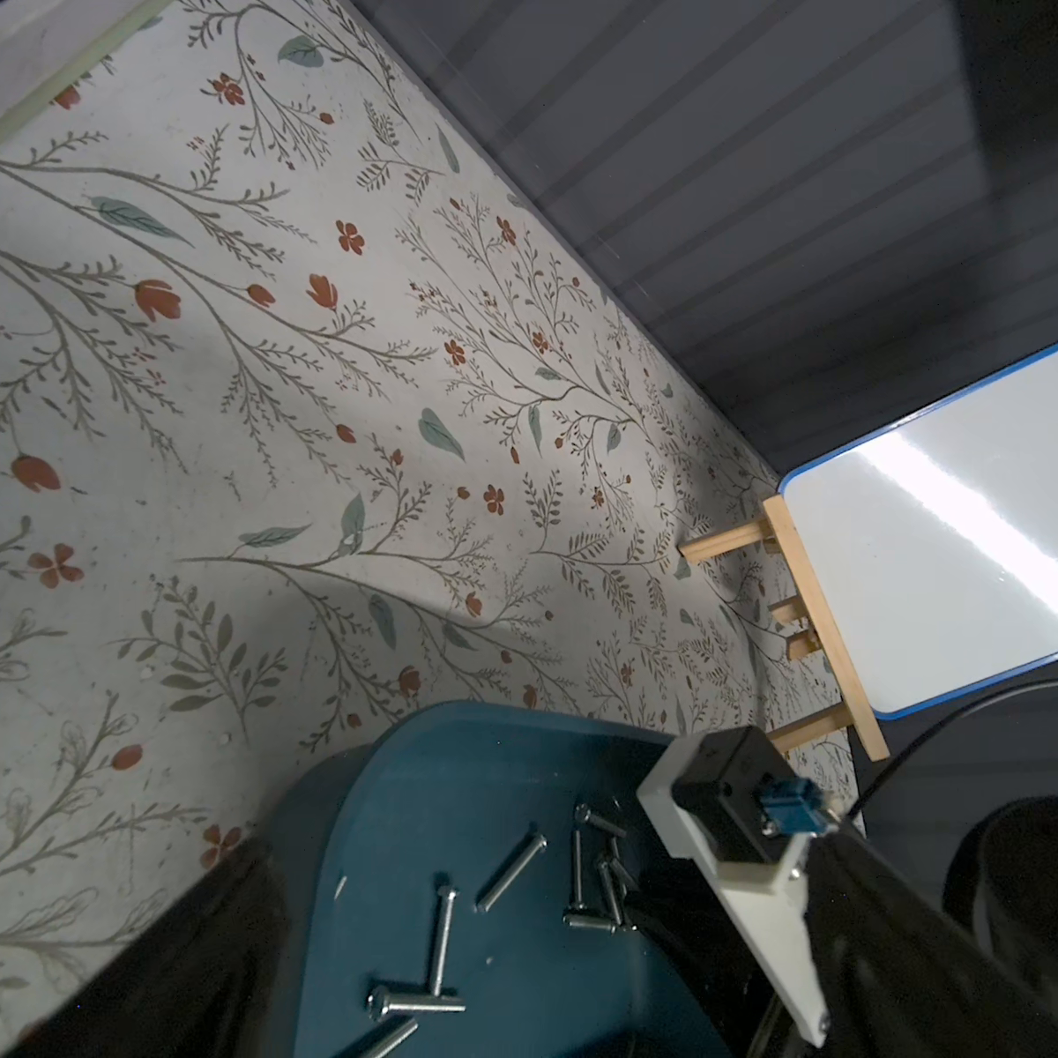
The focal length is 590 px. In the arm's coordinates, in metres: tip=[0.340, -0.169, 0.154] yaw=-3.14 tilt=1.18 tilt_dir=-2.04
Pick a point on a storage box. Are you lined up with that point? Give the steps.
Storage box: pixel (426, 807)
Where the gripper would land if lowered straight down: (196, 867)
Offset right in the picture ≈ 0.080 m
Offset up in the picture ≈ 0.020 m
Picture right, in the arm's axes = (cos(yaw), sin(yaw)) = (cos(-3.14), sin(-3.14)) = (-1.000, -0.002)
Picture up, in the arm's axes = (-sin(yaw), cos(yaw)) = (0.002, -1.000)
Move = offset right × picture right + offset up × picture up = 0.080 × (-1.000, -0.002) + 0.020 × (0.002, -1.000) = (-0.080, -0.020) m
Goal = tip + move = (0.340, -0.169) + (-0.080, -0.020) = (0.260, -0.189) m
Distance to move = √((-0.080)² + (-0.020)²) = 0.082 m
Lined up (within 0.02 m)? 0.082 ≥ 0.02, so no
